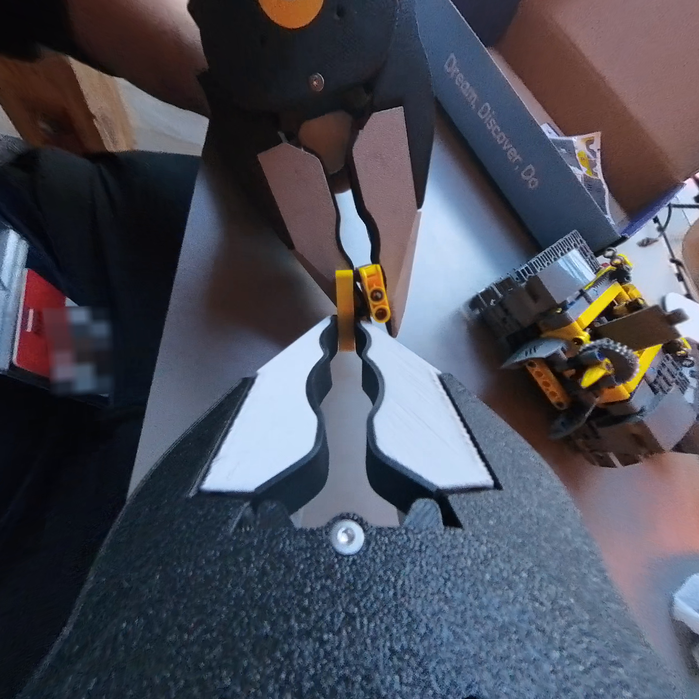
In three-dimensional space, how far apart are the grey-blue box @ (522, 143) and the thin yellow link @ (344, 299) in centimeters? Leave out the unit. 26.5
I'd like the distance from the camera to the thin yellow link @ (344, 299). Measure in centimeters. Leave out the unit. 13.6
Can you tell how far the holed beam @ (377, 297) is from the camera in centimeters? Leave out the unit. 12.4
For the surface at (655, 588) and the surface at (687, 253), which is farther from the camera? surface at (687, 253)
